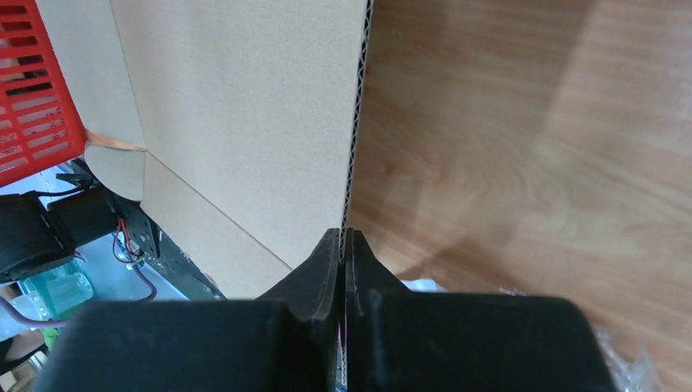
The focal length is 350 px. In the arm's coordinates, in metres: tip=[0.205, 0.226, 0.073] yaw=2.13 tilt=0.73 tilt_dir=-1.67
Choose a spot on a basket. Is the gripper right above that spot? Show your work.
Basket: pixel (42, 130)
Spot straight below the gripper: (397, 186)
Offset right in the image ≈ -0.429 m
Offset up in the image ≈ -0.023 m, after correcting for the viewing angle (in raw pixels, the point is above the landing spot)
Image right, in the arm's axes = (cos(yaw), sin(yaw)) = (cos(2.13), sin(2.13)) = (-0.531, 0.848)
Image up, in the arm's axes = (-sin(yaw), cos(yaw)) = (-0.848, -0.531)
Move = offset right * image right + offset up * image up = -0.429 * (-0.531, 0.848) + (-0.023) * (-0.848, -0.531) = (0.247, -0.352) m
Target = tip + move = (0.205, 0.226) + (0.247, -0.352) = (0.452, -0.126) m
Distance to move = sqrt(0.247^2 + (-0.352)^2) = 0.430 m
Lined up (within 0.02 m)? 0.430 >= 0.02, so no
